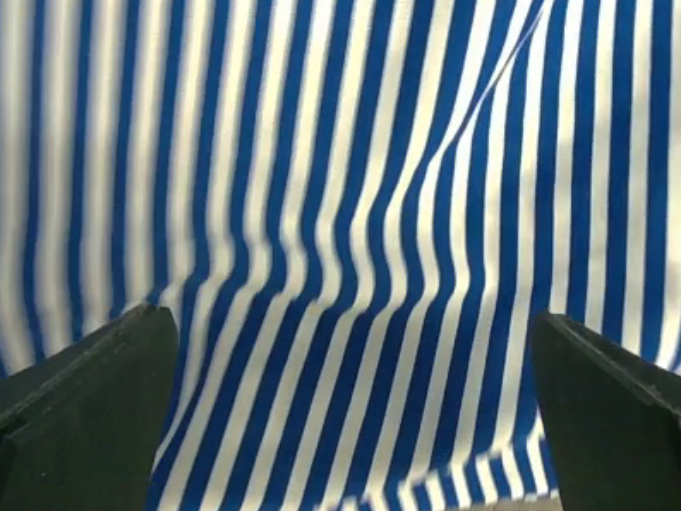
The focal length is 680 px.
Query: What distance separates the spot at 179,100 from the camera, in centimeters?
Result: About 15.3 centimeters.
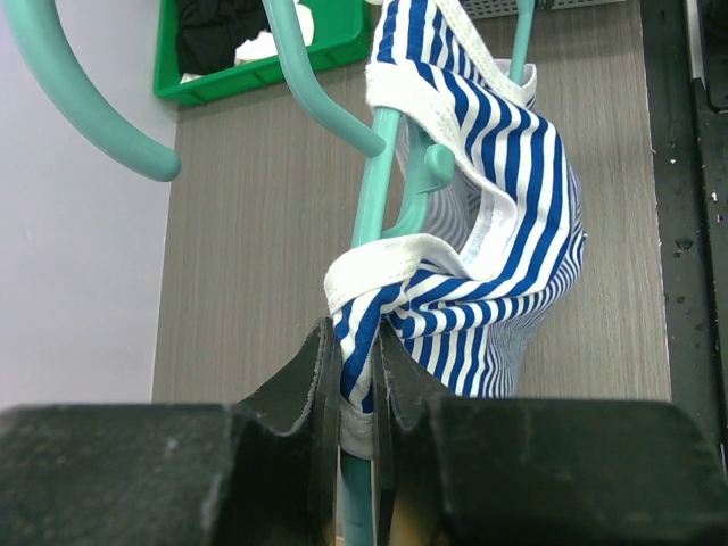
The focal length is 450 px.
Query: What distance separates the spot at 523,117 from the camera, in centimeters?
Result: About 16.8 centimeters.
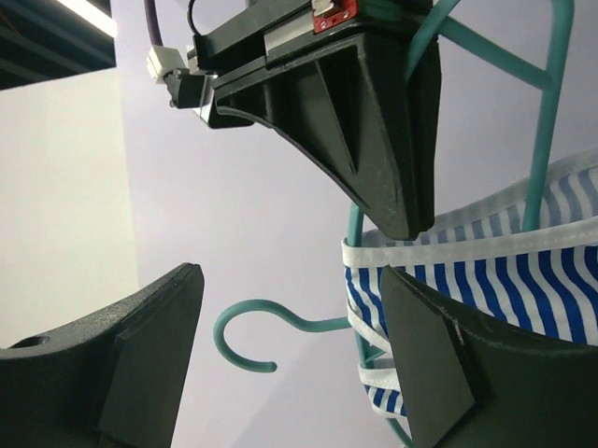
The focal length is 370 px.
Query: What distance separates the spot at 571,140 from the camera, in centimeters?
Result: About 56.7 centimeters.
